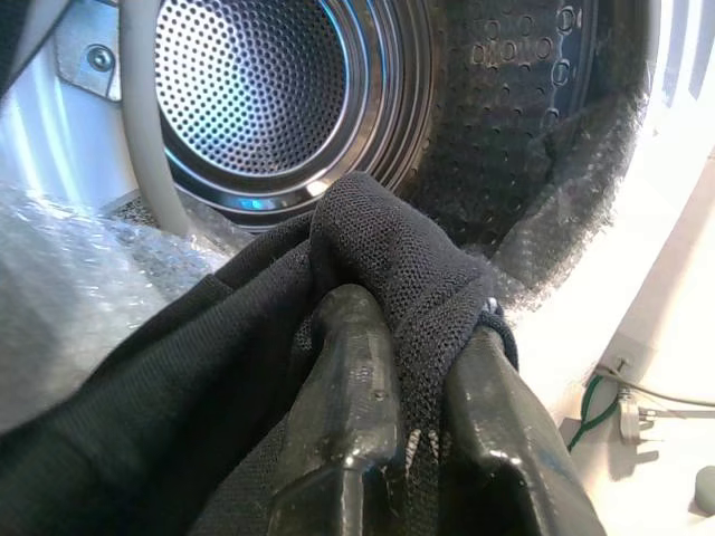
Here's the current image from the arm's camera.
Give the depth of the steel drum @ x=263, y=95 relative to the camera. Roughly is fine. 68 cm
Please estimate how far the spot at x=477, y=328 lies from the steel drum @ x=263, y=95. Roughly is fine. 69 cm
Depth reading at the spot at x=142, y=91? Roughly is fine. 22 cm
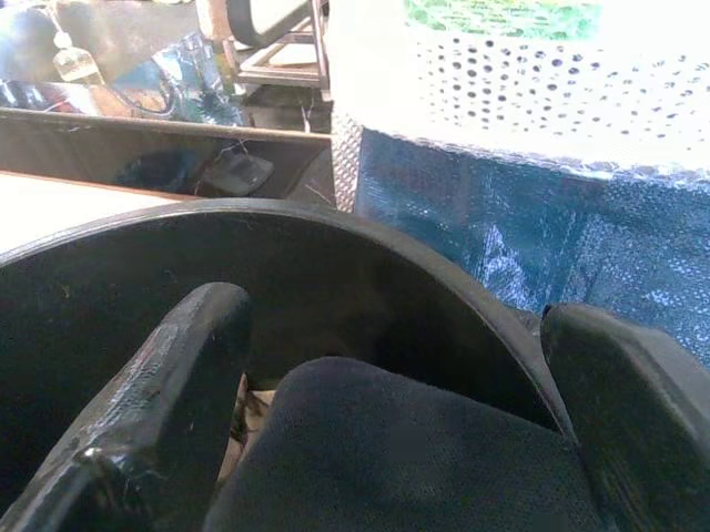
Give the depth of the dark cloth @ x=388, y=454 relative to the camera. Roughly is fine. 11 cm
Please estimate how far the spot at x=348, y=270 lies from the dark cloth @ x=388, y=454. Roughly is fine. 11 cm
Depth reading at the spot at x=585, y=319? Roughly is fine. 8 cm
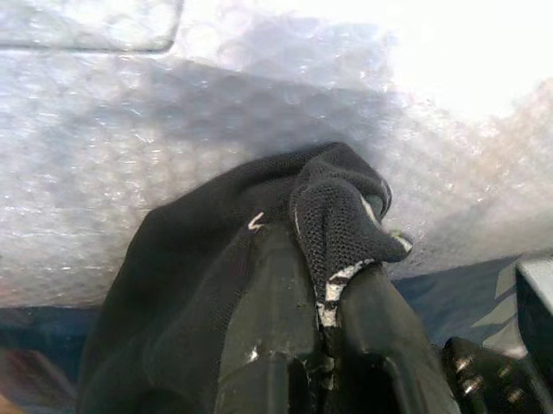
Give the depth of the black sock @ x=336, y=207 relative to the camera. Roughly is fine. 7 cm
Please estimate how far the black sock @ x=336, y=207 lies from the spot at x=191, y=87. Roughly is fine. 6 cm
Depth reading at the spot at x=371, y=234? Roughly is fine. 6 cm
